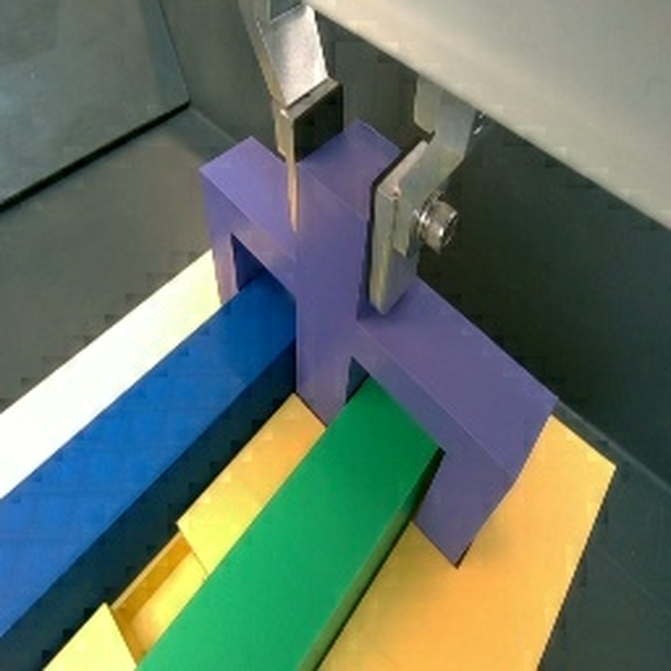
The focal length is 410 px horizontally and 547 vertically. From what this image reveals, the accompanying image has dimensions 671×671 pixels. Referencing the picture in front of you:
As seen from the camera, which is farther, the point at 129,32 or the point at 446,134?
the point at 129,32

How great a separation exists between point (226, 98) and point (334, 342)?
320mm

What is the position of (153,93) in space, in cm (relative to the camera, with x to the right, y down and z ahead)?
(-18.6, -19.3, 43.2)

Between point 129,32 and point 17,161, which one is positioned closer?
point 17,161

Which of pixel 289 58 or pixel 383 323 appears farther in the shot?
pixel 383 323

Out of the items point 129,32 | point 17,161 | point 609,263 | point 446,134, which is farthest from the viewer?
point 129,32

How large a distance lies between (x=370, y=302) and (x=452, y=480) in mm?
56

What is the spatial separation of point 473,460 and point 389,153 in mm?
82

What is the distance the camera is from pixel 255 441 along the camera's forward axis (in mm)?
190

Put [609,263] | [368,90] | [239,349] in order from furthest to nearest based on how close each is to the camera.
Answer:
[368,90]
[609,263]
[239,349]

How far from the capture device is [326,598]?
134 millimetres

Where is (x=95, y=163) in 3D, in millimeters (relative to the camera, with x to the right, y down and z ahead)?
(-230, -127, 401)

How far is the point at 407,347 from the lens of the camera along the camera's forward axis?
14.4cm

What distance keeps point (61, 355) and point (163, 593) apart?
171 millimetres

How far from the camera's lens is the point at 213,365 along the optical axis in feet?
0.589

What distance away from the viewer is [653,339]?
22.2 cm

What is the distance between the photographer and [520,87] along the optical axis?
0.066 metres

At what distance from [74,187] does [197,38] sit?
164 mm

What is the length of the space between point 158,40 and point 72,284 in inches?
9.47

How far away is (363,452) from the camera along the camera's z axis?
0.520ft

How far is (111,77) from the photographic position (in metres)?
0.412

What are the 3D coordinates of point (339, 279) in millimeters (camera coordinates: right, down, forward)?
(4, -15, 143)

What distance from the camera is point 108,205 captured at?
368 millimetres
